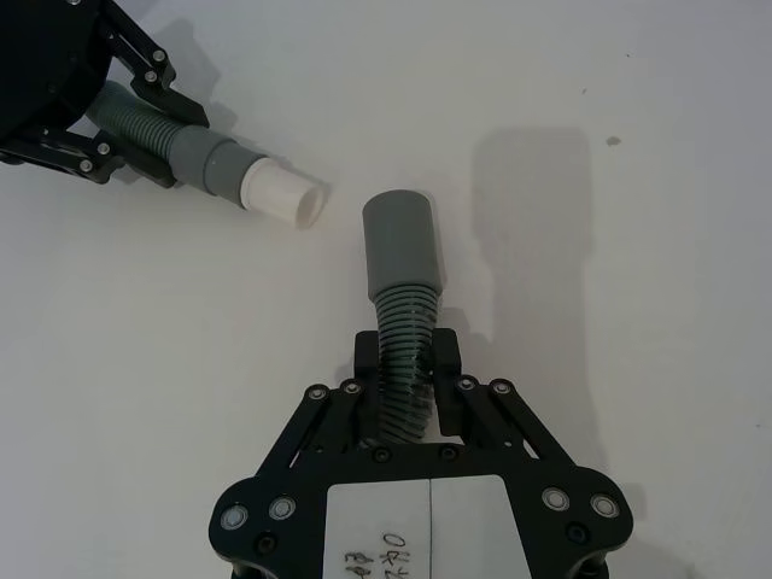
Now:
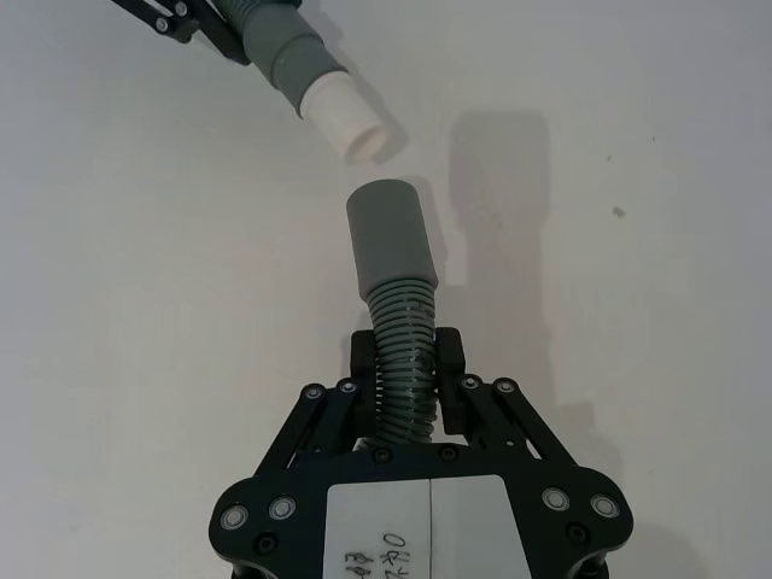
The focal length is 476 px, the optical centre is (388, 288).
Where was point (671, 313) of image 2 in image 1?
[697, 229]
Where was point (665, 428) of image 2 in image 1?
[739, 362]
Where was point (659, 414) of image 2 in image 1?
[725, 347]
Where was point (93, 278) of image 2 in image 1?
[74, 383]
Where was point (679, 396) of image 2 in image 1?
[743, 319]
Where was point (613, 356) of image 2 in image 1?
[646, 297]
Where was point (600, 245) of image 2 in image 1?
[589, 183]
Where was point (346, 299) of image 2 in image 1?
[331, 326]
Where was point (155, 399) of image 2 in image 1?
[158, 494]
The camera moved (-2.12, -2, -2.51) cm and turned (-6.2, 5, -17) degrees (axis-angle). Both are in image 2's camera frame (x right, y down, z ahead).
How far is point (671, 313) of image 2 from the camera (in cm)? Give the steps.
Match in image 1: (697, 229)
Lens distortion: small
With the camera's turn undone = (697, 229) rotated by (6.2, -5, 17) degrees = (655, 265)
Parallax in y = 265 - 313 = -48 px
Pixels from centre = 265 - 288 = -23 px
Depth = (focal length * move down - pixels from centre * move ahead) / parallax = (476 * (-2) - (-23) * (-2.51)) / (-48) = (-952 - 57.73) / (-48) = -1009.73 / (-48) = 21.0 cm
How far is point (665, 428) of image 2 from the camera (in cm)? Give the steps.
Match in image 1: (739, 362)
Lens distortion: small
With the camera's turn undone = (739, 362) rotated by (6.2, -5, 17) degrees = (647, 394)
Parallax in y = 394 - 428 = -34 px
Pixels from centre = 394 - 288 = 106 px
Depth = (focal length * move down - pixels from centre * move ahead) / parallax = (476 * (-2) - 106 * (-2.51)) / (-34) = (-952 - (-266.06)) / (-34) = -685.94 / (-34) = 20.2 cm
